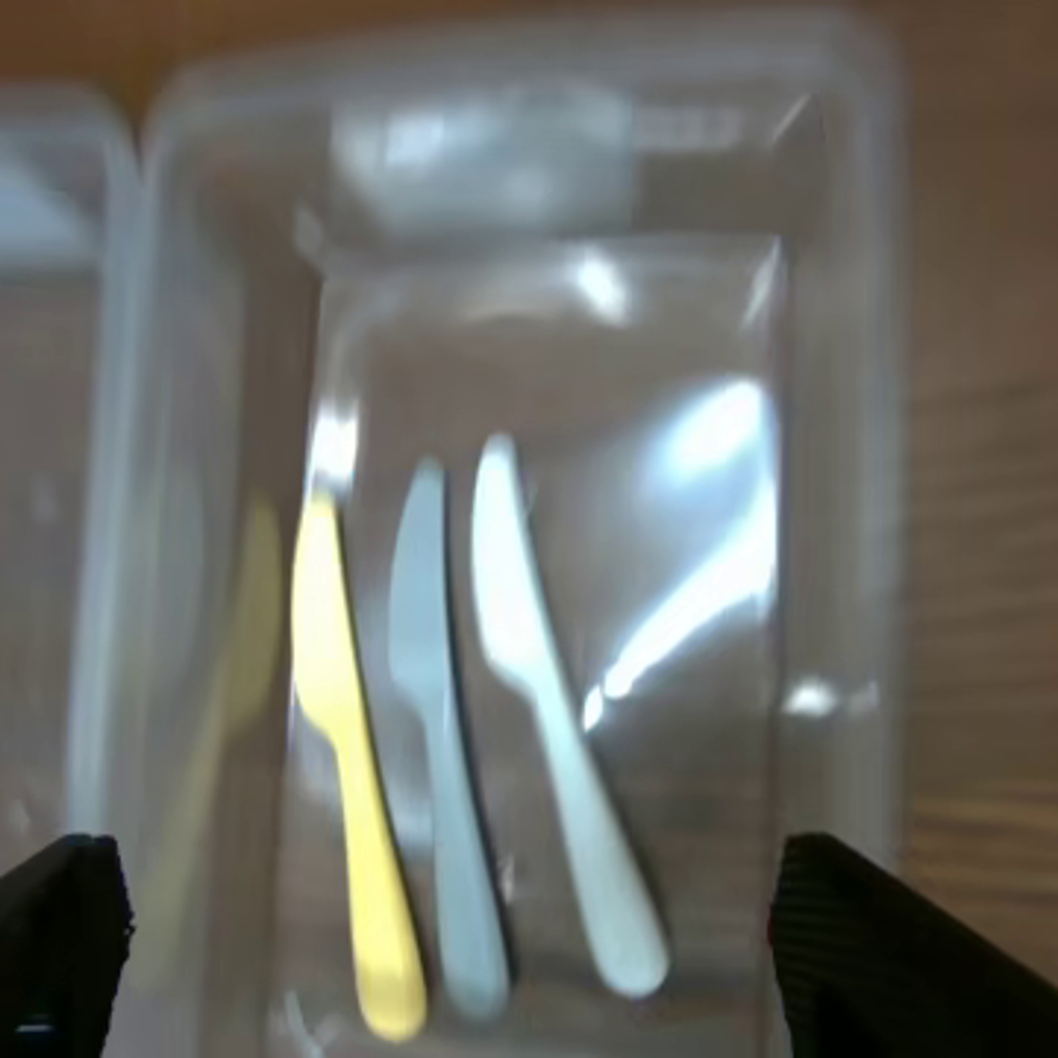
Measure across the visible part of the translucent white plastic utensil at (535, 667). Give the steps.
Physical size ≈ 17.0 cm
Opposite edges: (477, 478), (635, 995)
Size in the image = √((635 − 477)² + (995 − 478)²) = 541 px
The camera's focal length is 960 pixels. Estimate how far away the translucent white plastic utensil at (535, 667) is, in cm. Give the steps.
Depth = focal length × physical size ÷ size in the image = 960 × 17.0 ÷ 541 = 30.2 cm
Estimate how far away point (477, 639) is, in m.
0.32
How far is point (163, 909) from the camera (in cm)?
33.8
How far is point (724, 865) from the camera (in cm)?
29.3
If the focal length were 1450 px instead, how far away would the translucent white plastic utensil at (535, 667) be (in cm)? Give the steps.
Depth = focal length × physical size ÷ size in the image = 1450 × 17.0 ÷ 541 = 45.6 cm
